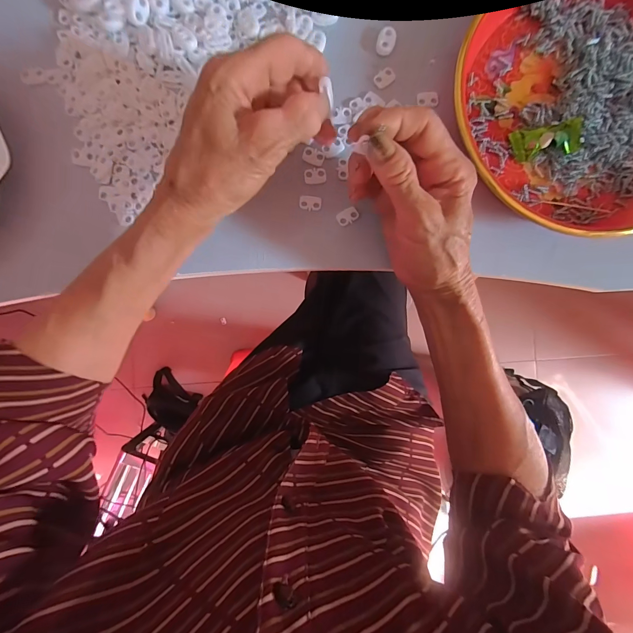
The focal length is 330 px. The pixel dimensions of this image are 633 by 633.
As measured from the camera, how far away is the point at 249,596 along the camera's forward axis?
0.600 feet

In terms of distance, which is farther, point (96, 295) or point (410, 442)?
point (410, 442)

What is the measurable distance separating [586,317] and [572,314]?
44 mm

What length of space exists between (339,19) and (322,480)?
0.40 m

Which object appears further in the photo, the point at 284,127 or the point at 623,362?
the point at 623,362

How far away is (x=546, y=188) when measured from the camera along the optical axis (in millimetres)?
272

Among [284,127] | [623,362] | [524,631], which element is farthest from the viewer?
[623,362]

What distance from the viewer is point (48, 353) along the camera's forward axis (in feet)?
0.68

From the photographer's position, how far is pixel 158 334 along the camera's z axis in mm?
967

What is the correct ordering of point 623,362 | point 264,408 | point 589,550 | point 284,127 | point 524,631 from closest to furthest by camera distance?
point 284,127, point 524,631, point 264,408, point 623,362, point 589,550

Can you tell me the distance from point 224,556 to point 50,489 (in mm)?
132

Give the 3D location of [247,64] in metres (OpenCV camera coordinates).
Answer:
(-0.036, -0.132, 0.172)

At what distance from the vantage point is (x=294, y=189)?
0.888 feet

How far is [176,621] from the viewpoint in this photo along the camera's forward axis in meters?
0.18

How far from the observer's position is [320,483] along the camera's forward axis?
0.30 meters

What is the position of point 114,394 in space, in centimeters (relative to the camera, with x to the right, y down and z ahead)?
(-56.8, 21.9, 92.3)

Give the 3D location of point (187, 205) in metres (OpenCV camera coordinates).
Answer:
(-0.073, -0.062, 0.185)

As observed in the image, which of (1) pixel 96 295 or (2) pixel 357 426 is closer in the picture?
(1) pixel 96 295

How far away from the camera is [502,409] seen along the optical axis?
0.25m

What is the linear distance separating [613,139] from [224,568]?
43.2 centimetres

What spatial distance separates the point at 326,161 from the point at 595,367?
151.4 cm

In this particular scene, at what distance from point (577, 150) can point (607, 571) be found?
1834 mm

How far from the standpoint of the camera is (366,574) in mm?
219
